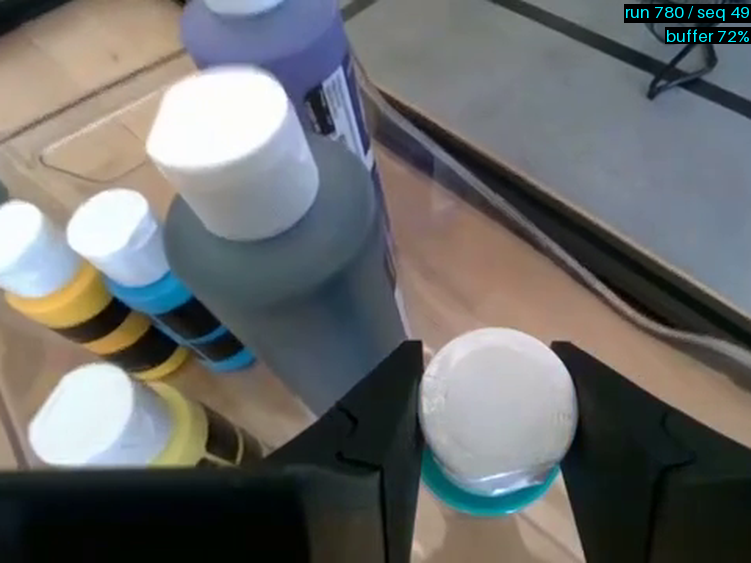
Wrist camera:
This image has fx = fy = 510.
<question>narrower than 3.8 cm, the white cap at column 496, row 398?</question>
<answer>yes</answer>
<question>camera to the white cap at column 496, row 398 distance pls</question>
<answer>8.4 cm</answer>
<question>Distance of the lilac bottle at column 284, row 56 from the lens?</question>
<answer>14.8 cm</answer>
